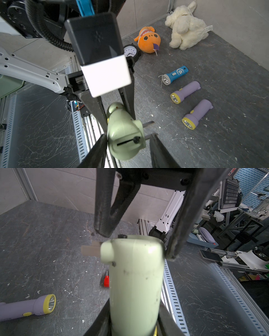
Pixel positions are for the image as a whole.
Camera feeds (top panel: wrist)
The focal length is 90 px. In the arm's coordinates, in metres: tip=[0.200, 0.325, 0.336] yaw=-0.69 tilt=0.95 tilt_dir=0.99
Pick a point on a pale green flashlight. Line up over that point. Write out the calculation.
Pale green flashlight: at (125, 131)
Spot straight below the gripper: (130, 137)
Error right in the image ≈ -0.005 m
Error up in the image ≈ 0.006 m
Image right, in the arm's axes = (cos(yaw), sin(yaw)) = (cos(-0.69), sin(-0.69)) = (0.771, -0.637)
Image up, in the arm's axes = (-sin(yaw), cos(yaw)) = (0.637, 0.771)
Move = error right × image right + error up × image up = -0.005 × (0.771, -0.637) + 0.006 × (0.637, 0.771) = (0.000, 0.008) m
Goal = tip + move = (0.200, 0.325) + (0.000, 0.008) = (0.200, 0.333) m
Distance to move = √(0.000² + 0.008²) = 0.008 m
Lined up to begin with (within 0.02 m)? 0.008 < 0.02, so yes
